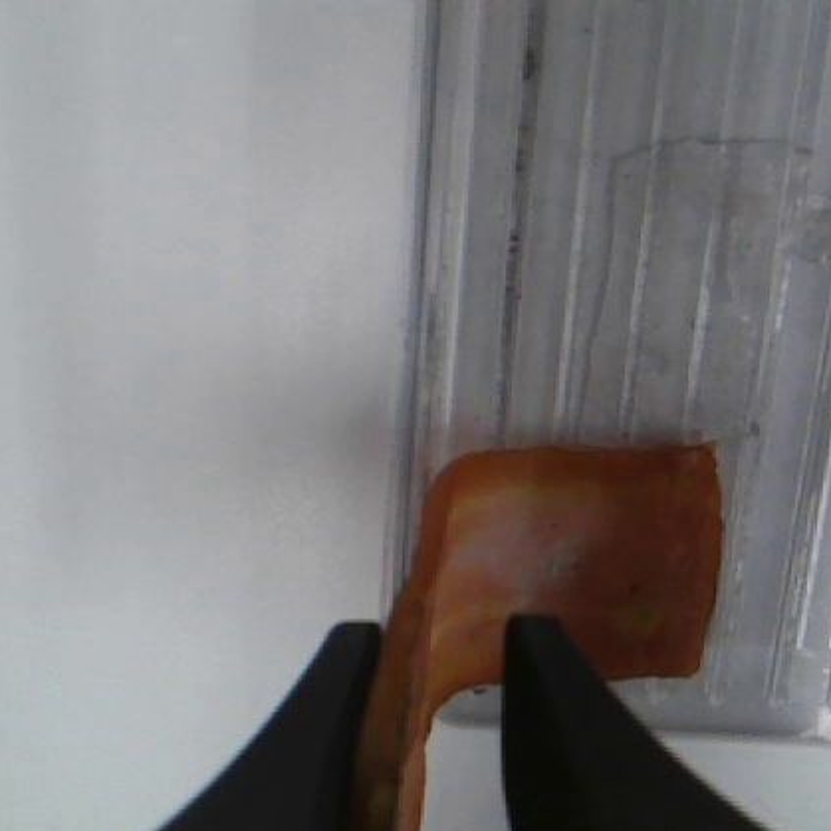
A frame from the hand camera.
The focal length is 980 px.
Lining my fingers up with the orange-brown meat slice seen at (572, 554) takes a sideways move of 0.024 meters right.
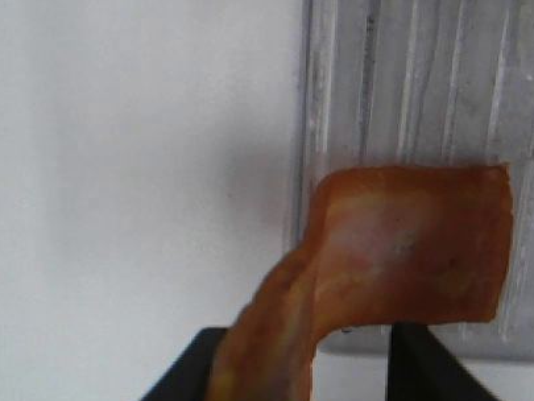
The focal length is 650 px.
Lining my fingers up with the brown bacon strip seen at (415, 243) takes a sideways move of 0.028 meters right.
